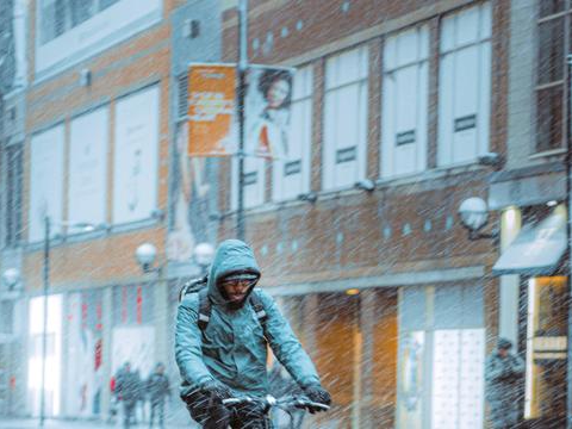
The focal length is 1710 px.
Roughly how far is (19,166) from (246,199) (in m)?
21.8

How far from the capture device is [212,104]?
33608 mm

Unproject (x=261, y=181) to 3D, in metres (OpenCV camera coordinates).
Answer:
(-0.65, -0.87, 45.38)

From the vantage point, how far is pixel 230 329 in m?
9.21

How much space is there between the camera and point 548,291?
105ft

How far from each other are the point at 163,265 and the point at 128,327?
3.70 m

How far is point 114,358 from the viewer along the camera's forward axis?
182 ft

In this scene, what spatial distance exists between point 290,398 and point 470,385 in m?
26.4

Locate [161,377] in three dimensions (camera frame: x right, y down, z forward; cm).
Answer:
(-317, 414, 4347)

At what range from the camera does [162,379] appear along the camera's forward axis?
43.5 m

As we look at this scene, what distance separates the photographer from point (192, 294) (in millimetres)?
9255

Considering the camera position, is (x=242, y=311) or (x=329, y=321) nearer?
(x=242, y=311)

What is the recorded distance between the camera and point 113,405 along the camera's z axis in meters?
52.3

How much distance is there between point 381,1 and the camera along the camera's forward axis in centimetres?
3920

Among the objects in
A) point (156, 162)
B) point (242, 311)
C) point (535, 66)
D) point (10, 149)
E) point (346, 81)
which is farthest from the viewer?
point (10, 149)

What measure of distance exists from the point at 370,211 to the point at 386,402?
4560 millimetres

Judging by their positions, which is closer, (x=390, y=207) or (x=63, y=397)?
(x=390, y=207)

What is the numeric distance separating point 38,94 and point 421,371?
103 feet

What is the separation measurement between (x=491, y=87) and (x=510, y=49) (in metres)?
1.08

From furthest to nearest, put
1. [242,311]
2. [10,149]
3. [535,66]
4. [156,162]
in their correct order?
[10,149]
[156,162]
[535,66]
[242,311]

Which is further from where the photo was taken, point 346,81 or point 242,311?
point 346,81

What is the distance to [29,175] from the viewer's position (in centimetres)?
6484

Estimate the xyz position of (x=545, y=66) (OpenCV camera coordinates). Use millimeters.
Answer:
(4957, -2837, 32613)
